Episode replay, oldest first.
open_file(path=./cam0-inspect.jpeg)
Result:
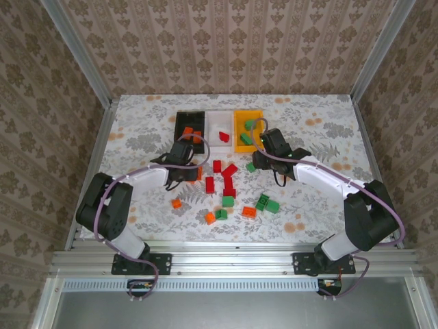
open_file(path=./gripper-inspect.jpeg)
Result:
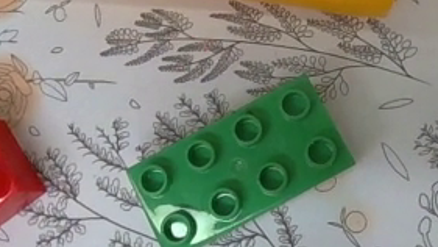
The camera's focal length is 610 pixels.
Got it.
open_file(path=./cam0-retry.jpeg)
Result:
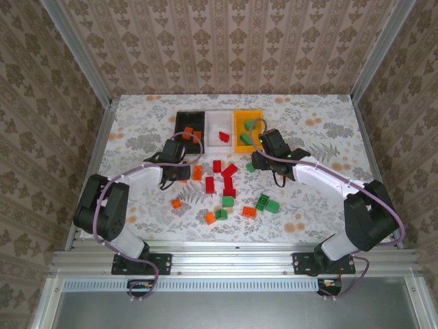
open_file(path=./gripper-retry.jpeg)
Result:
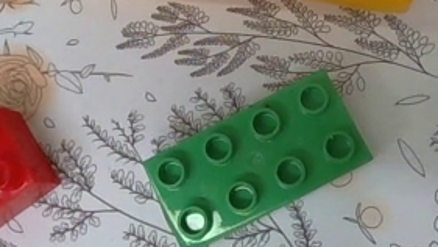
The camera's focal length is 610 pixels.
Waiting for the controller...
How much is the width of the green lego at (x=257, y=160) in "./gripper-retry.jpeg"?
I'd put it at 0.031 m.
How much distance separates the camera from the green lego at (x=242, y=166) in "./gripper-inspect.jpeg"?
0.182 m, roughly.
